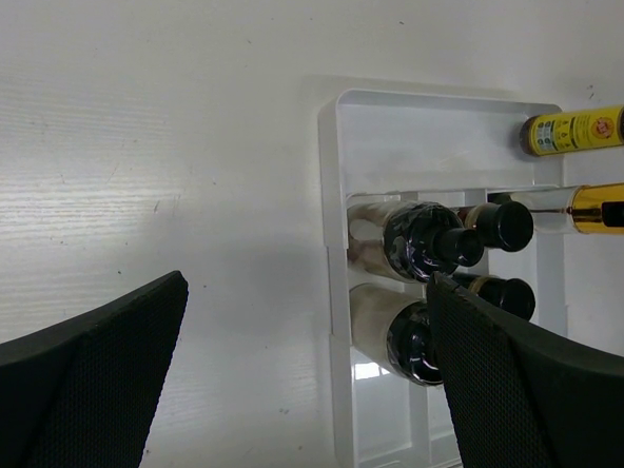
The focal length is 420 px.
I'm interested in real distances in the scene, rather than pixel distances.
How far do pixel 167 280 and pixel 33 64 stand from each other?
0.879ft

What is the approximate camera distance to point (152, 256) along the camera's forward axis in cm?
33.3

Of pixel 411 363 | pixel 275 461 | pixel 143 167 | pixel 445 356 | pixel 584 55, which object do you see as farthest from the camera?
pixel 584 55

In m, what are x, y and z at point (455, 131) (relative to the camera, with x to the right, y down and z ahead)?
(0.151, -0.108, 0.431)

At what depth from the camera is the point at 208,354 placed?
35.0cm

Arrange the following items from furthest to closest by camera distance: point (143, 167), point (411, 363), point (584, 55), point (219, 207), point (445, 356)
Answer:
point (584, 55) > point (219, 207) > point (143, 167) > point (411, 363) > point (445, 356)

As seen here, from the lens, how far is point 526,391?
2.92 inches

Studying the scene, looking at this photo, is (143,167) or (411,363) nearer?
(411,363)

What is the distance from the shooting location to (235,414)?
360 mm

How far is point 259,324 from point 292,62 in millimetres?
234

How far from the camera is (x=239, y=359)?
1.180ft

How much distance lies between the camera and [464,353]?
4.19 inches

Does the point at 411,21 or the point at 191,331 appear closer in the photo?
the point at 191,331

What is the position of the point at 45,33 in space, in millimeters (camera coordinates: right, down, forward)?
(-195, -147, 303)

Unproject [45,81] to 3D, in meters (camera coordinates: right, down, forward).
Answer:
(-0.196, -0.112, 0.304)

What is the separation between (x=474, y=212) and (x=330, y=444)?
0.253 metres

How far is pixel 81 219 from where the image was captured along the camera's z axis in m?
0.315

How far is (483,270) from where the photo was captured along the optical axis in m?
0.443

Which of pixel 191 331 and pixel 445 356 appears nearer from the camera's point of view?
pixel 445 356

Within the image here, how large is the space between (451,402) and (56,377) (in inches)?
3.88

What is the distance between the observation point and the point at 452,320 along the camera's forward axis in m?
0.116

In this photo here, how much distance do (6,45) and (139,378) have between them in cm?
30.5

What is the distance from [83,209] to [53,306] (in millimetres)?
75
